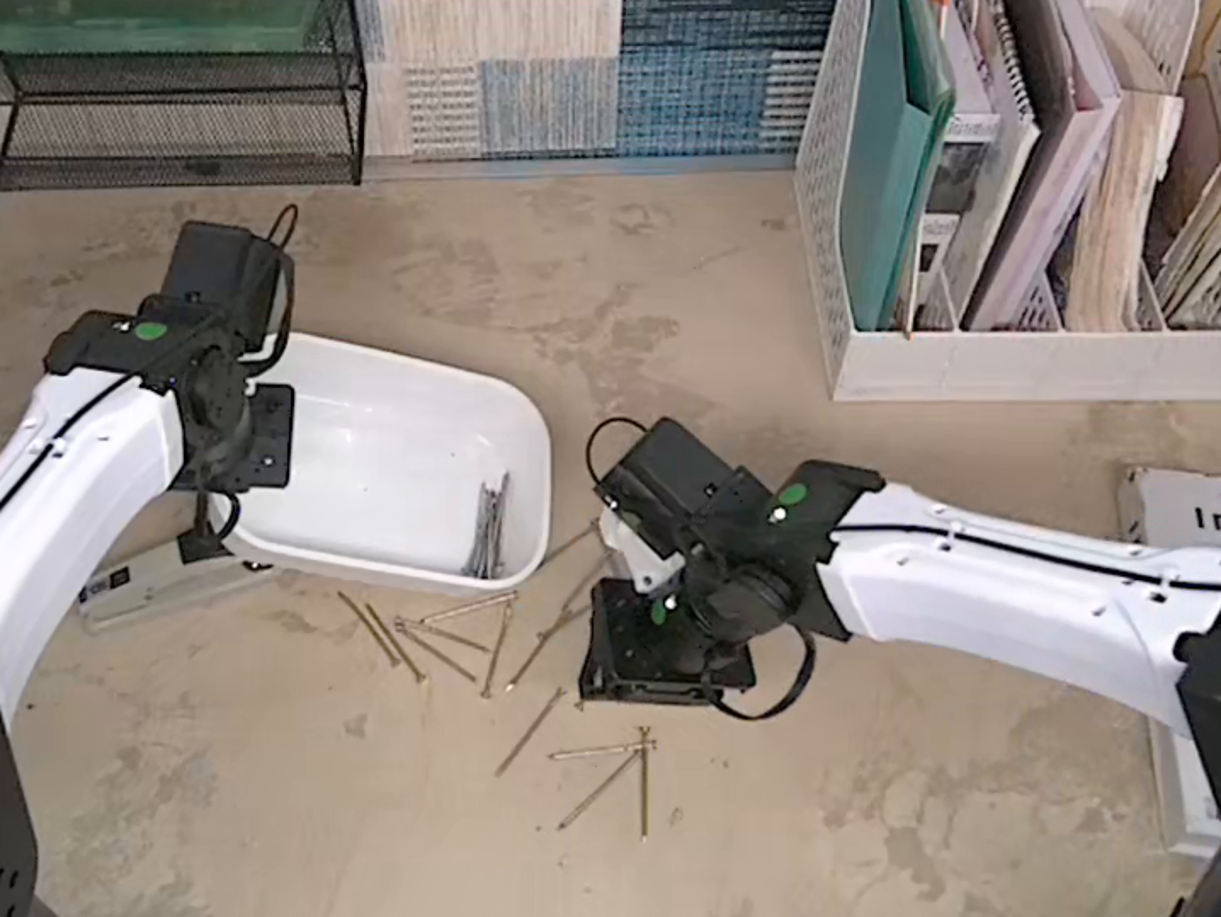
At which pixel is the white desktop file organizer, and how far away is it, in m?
(1010, 138), 0.894 m
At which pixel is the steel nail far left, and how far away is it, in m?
(344, 598), 0.950 m
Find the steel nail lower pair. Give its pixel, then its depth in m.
(645, 739), 0.886 m
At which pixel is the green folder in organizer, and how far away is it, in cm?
(897, 113), 83.3 cm
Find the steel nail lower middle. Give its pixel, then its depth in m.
(548, 706), 0.904 m
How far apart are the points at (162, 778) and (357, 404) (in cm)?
28.9
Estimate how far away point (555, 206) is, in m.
1.20
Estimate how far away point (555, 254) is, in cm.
116.3
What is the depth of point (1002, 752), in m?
0.88
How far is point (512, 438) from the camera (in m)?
0.98
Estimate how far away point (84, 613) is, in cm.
92.3
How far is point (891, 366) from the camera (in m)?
1.02
